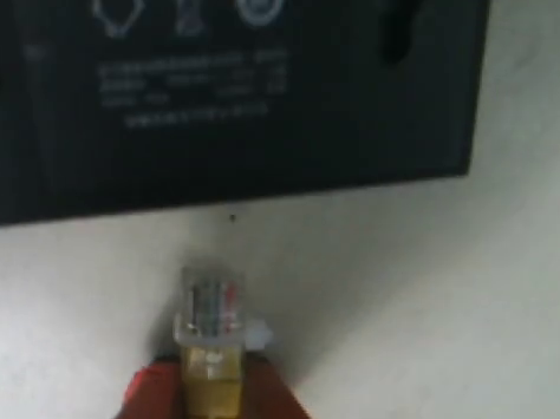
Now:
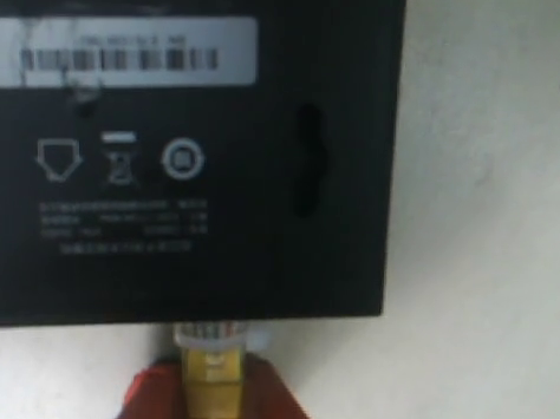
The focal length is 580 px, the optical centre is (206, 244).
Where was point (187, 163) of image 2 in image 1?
[265, 3]
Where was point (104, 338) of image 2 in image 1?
[125, 225]
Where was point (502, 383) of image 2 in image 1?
[539, 309]
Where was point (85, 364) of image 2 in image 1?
[101, 252]
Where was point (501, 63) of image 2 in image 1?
out of view
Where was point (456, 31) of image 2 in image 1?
out of view
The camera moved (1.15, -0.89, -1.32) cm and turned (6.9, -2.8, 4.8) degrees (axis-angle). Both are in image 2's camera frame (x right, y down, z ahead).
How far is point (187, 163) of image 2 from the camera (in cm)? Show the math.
In image 1: (265, 3)
Lens distortion: small
Without the rotation = (265, 3) rotated by (-6.9, 2.8, -4.8) degrees = (274, 75)
Shift in y = 75 - 163 = -88 px
Pixels from centre = 75 - 244 = -169 px
Depth = (focal length * move down - pixels from centre * move ahead) / shift = (580 * (-0.89) - (-169) * (-1.32)) / (-88) = (-516.2 - 223.08) / (-88) = -739.28 / (-88) = 8.4 cm
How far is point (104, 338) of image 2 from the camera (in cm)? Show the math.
In image 1: (125, 225)
Lens distortion: small
Without the rotation = (125, 225) rotated by (-6.9, 2.8, -4.8) degrees = (155, 300)
Shift in x = 155 - 104 = 51 px
Pixels from centre = 155 - 206 = -51 px
Depth = (focal length * move right - pixels from centre * move ahead) / shift = (580 * 1.15 - (-51) * (-1.32)) / 51 = (667 - 67.32) / 51 = 599.68 / 51 = 11.8 cm
